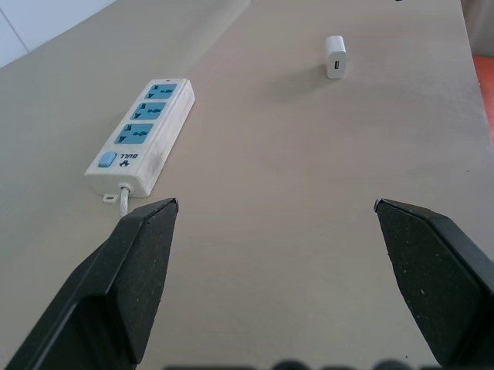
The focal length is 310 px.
| less depth (the blue switch vs the white charger located at (335, 44)) | The blue switch. |
| the power strip width, estimated | 6.4 centimetres. |
| the white charger located at (335, 44) width across | 2.4 centimetres. |
